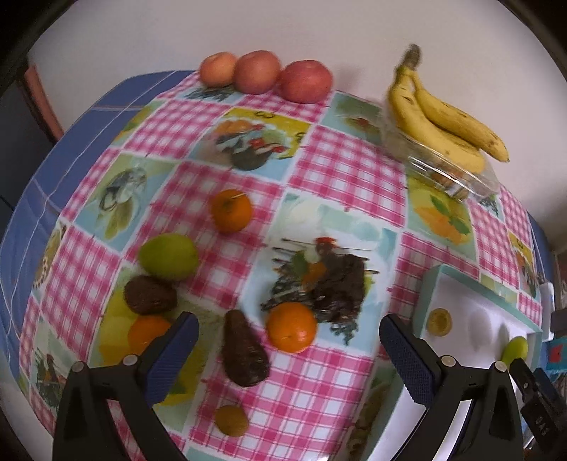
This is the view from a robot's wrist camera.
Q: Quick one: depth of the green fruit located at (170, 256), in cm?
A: ~14 cm
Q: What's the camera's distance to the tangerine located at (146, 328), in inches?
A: ~5 in
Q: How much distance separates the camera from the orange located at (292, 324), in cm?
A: ~13 cm
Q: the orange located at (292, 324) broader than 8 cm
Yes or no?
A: no
